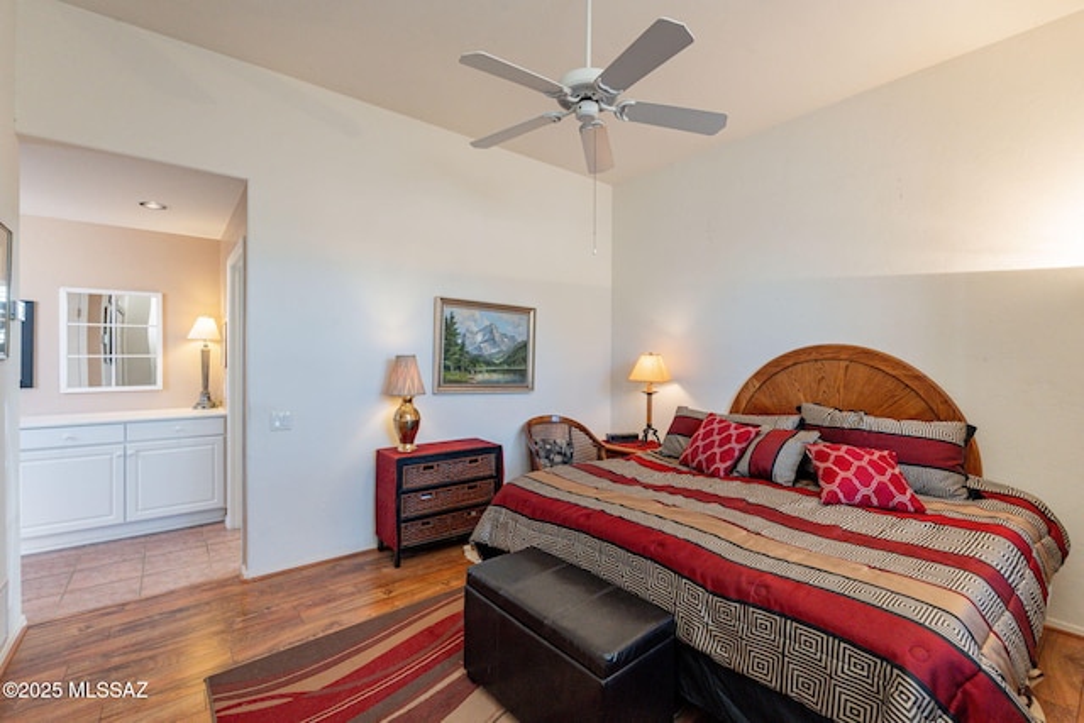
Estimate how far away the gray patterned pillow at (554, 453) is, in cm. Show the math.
Endpoints: (535, 453), (574, 453)
True span ≈ 31.9 cm
Span in the image = 574 − 535 = 39 px
Focal length ≈ 480 px
Depth = focal length × true span / span in the image = 480 × 31.9 / 39 = 392.6 cm
